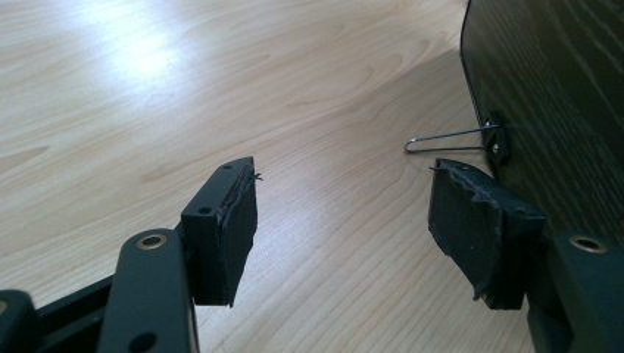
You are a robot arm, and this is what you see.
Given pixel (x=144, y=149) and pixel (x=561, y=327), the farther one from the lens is pixel (x=144, y=149).
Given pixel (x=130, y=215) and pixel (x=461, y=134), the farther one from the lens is pixel (x=461, y=134).
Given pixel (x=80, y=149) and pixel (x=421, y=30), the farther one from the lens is pixel (x=421, y=30).
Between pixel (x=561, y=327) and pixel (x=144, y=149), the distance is 22 cm.
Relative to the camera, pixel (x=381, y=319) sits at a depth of 18 cm.
